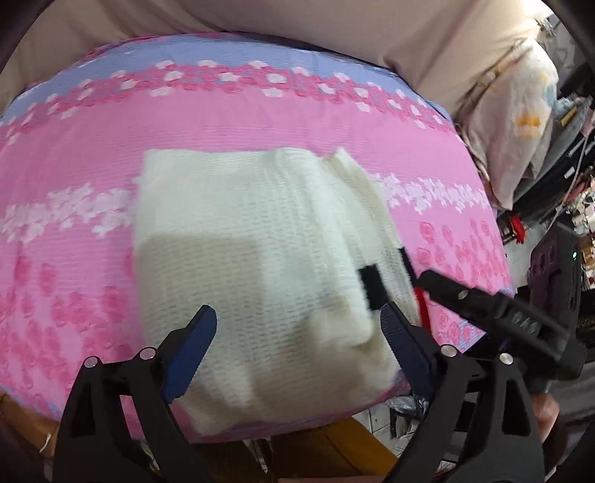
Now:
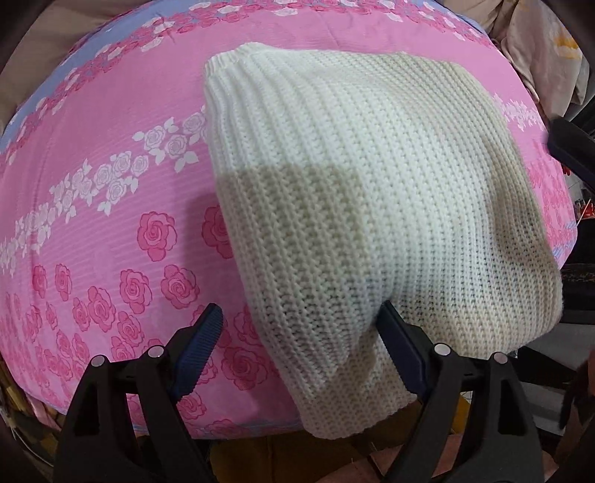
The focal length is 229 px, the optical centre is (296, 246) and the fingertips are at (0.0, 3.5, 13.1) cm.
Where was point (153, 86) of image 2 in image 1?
[155, 138]
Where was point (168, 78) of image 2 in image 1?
[168, 135]
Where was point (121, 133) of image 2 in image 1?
[124, 170]
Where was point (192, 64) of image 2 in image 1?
[187, 126]
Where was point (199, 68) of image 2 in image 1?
[192, 132]
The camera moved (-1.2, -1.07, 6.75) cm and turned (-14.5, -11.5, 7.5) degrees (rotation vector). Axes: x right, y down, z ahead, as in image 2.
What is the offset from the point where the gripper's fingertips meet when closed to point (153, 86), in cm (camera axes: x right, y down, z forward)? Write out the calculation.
In image 1: (155, 138)
Lens distortion: too large to triangulate
Depth ≈ 16.5 cm
Right of the camera ≈ -15.6 cm
Down from the camera ≈ -17.4 cm
Offset = (right, down, depth) − fingertips = (-15.6, -17.4, 16.5) − (0.0, 3.5, 13.1) = (-15.6, -20.9, 3.4) cm
Would closing now pinch that exact spot? no
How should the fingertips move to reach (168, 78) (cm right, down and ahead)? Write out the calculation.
In image 1: (168, 135)
Lens distortion: too large to triangulate
Depth ≈ 16.7 cm
Right of the camera ≈ -13.9 cm
Down from the camera ≈ -18.1 cm
Offset = (right, down, depth) − fingertips = (-13.9, -18.1, 16.7) − (0.0, 3.5, 13.1) = (-13.9, -21.6, 3.6) cm
Would closing now pinch that exact spot? no
